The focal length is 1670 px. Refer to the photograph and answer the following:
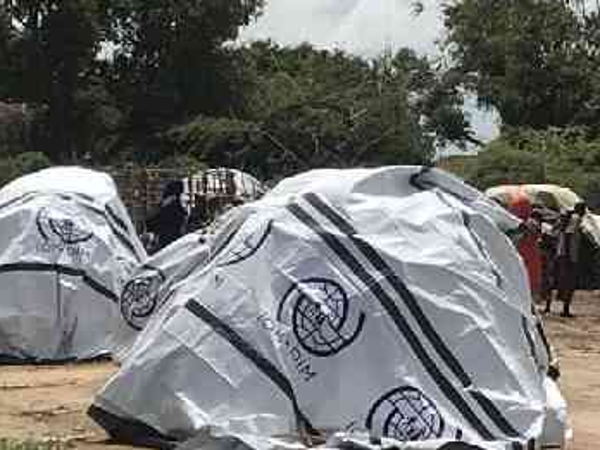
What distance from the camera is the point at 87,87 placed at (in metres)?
42.8

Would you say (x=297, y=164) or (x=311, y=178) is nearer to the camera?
(x=311, y=178)

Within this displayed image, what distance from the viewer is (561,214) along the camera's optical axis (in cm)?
2599

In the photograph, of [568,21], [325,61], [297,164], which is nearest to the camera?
[568,21]

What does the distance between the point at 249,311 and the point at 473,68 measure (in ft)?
93.5

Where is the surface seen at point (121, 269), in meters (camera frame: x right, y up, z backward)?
(-1.83, -0.46, -17.08)

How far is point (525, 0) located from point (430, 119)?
65.2 ft

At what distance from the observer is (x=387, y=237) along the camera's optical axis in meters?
10.7

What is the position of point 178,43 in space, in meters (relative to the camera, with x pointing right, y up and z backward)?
(-3.10, 4.62, -42.59)

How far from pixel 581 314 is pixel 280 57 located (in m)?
31.3

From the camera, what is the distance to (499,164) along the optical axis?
38410 millimetres

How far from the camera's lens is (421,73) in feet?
137

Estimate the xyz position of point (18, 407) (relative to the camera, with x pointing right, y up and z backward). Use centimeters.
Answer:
(-219, -142, -1299)

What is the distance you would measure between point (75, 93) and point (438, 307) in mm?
32932

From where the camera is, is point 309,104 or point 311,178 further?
point 309,104

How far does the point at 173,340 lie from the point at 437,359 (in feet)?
5.32

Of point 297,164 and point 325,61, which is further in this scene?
point 325,61

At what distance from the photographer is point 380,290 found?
10.4 meters

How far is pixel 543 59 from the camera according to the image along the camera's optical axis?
2874 centimetres

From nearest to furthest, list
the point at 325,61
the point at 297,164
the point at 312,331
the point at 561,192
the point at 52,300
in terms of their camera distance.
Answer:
the point at 312,331, the point at 52,300, the point at 561,192, the point at 297,164, the point at 325,61

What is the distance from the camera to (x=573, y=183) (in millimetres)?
38319

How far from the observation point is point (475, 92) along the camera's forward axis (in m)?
46.9

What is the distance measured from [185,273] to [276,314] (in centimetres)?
310
